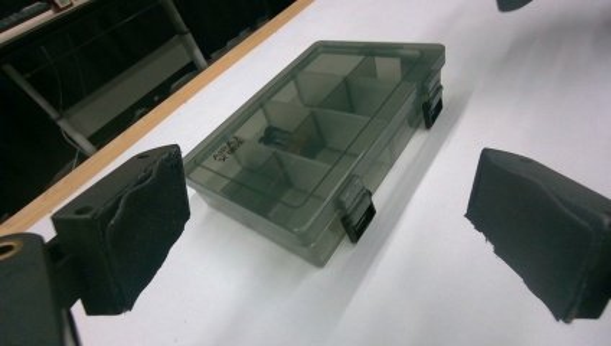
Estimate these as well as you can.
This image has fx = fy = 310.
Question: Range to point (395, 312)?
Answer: Estimated at 6.6 in.

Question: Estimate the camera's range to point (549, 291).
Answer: Maybe 2.8 in.

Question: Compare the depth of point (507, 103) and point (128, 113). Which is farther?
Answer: Point (128, 113) is the more distant one.

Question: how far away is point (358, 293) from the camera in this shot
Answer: That's 7.1 in.

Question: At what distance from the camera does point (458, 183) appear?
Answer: Roughly 8.3 in from the viewpoint.

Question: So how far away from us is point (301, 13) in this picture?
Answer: Around 22.2 in.

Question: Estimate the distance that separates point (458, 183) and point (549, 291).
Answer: 5.9 in or so.

